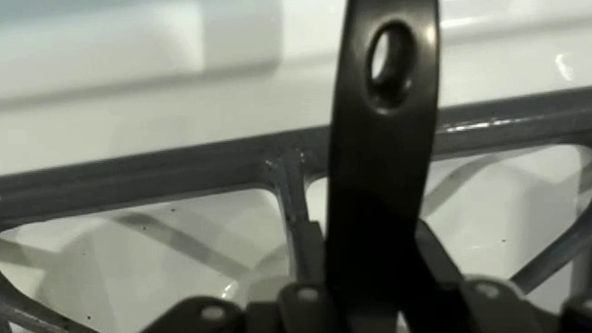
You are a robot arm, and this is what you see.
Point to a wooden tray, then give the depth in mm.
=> I'd need a view that shows the wooden tray, and this one doesn't.
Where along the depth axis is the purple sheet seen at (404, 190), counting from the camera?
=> I can't see the purple sheet here.
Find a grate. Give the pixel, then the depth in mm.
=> (132, 182), 215 mm
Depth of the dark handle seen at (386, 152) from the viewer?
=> 133 mm, roughly.
